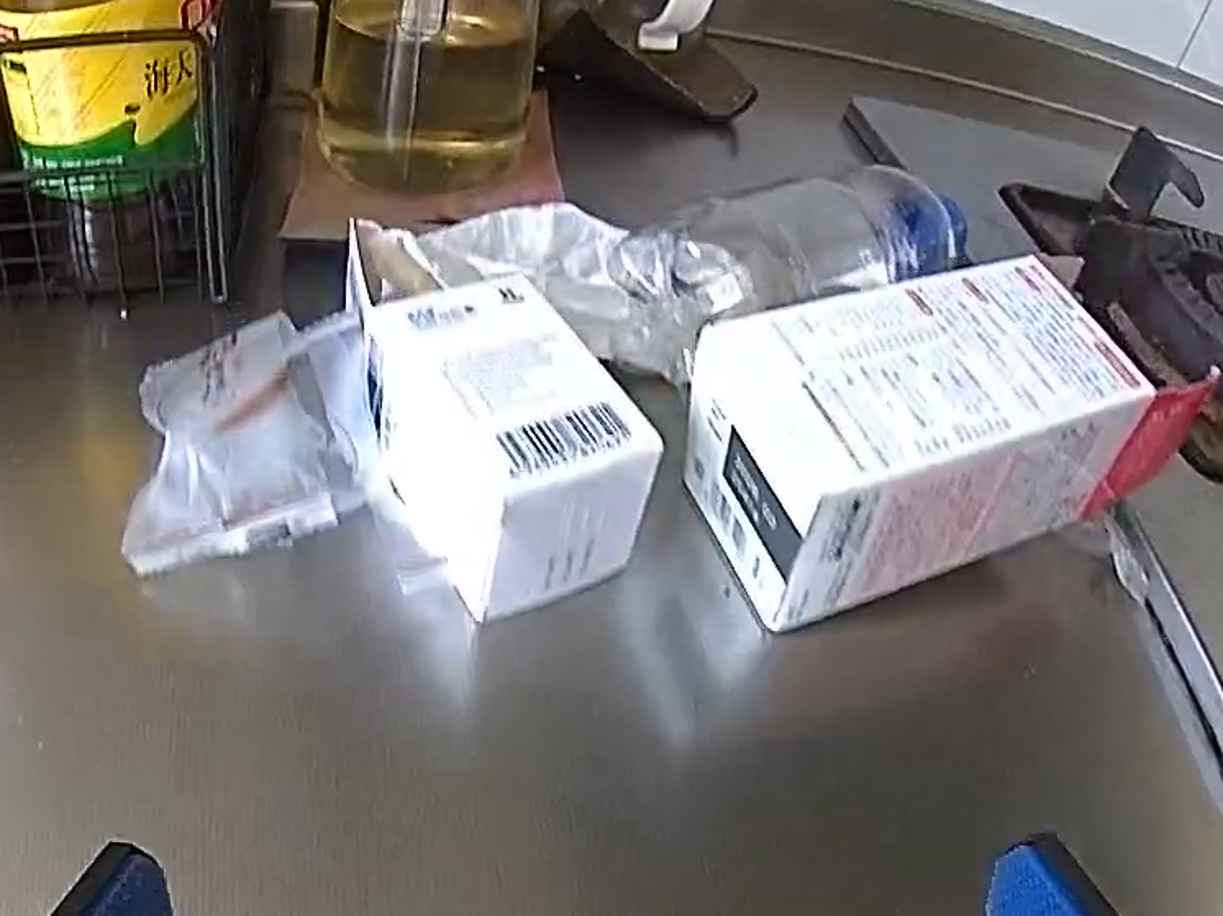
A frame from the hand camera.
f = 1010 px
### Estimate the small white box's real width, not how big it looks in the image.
8.8 centimetres.

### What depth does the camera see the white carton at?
21.8 centimetres.

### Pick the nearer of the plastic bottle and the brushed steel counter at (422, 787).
The brushed steel counter.

